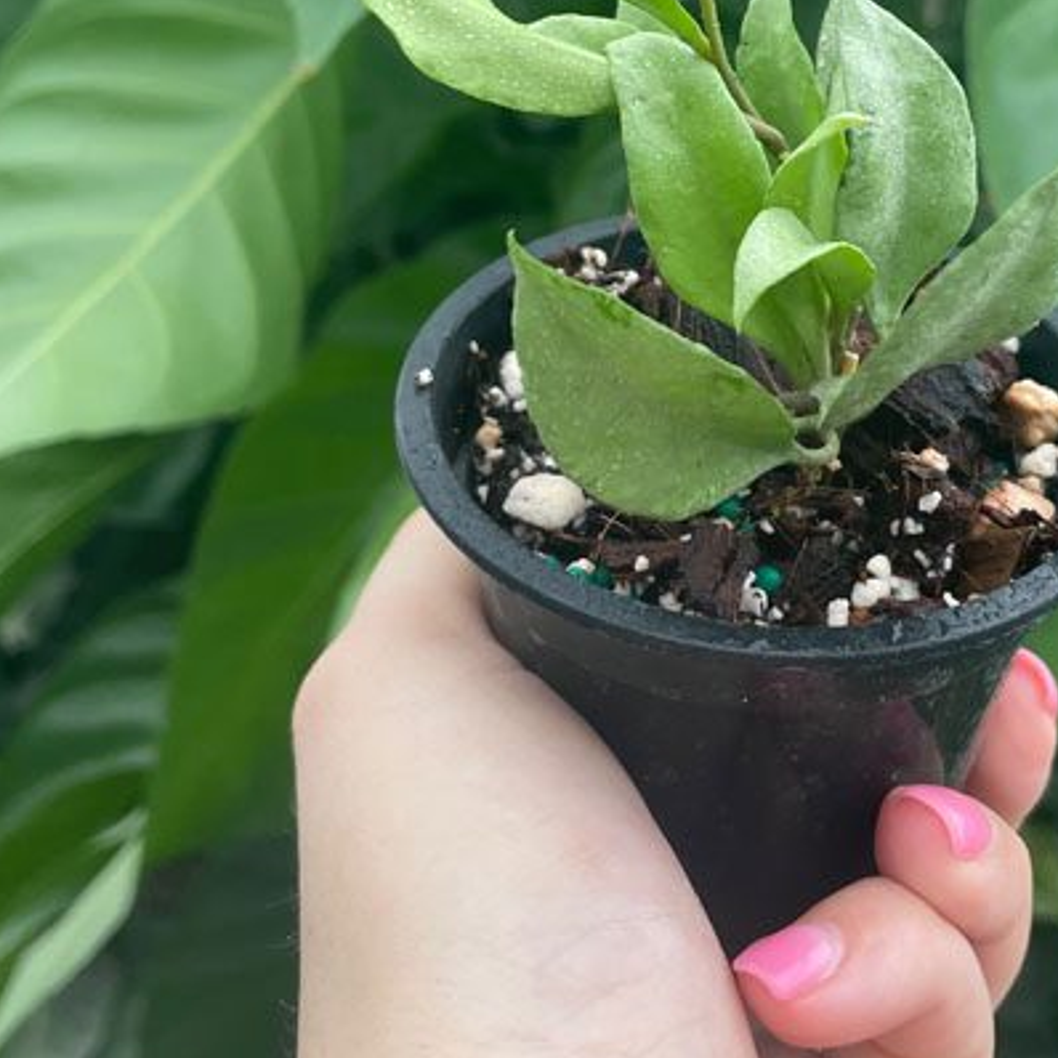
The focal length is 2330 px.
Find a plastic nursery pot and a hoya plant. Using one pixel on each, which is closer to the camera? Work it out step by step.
Plastic nursery pot: pixel (758, 692), depth ≈ 30.0 cm
Hoya plant: pixel (713, 168), depth ≈ 27.3 cm
Depths: 27.3 < 30.0
Closer to the camera: hoya plant
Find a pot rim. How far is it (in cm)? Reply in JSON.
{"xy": [756, 634], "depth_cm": 28.4}
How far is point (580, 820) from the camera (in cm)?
33.2
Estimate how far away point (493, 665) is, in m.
0.349
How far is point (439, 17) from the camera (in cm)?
26.9
